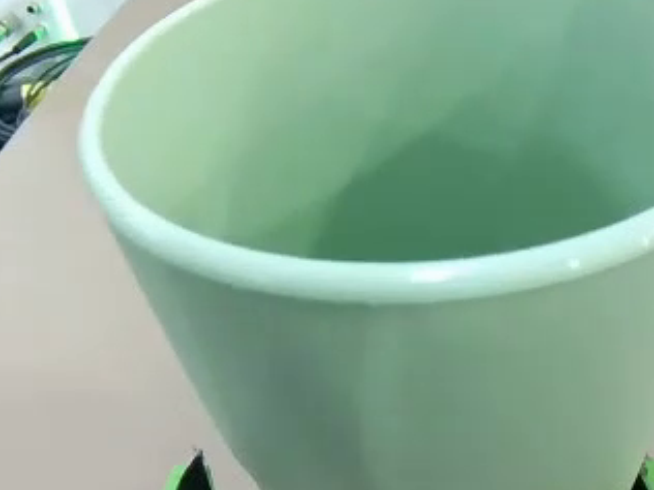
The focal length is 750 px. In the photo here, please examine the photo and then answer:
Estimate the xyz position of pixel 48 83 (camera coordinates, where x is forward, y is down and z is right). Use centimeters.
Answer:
(73.8, -16.6, -29.5)

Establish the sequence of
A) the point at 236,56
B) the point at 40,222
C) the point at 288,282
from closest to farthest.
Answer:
the point at 288,282, the point at 236,56, the point at 40,222

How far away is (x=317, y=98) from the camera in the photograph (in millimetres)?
120

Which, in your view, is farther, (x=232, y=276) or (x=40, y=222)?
(x=40, y=222)

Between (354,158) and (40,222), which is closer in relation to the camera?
(354,158)

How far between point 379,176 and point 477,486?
6.3 cm

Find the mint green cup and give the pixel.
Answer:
[431,323]

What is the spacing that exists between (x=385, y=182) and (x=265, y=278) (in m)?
0.071

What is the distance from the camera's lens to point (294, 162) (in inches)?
4.86

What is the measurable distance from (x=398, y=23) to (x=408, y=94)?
0.48 inches

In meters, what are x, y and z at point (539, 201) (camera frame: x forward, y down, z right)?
(0.122, -0.007, 0.036)

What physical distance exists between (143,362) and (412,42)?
0.195 meters

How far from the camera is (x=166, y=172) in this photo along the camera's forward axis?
105 mm

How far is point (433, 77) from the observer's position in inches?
4.71

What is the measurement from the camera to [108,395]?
0.266 m

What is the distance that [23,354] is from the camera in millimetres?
287

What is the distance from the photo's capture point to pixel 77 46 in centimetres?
80.2

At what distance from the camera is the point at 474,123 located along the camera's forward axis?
0.122 metres
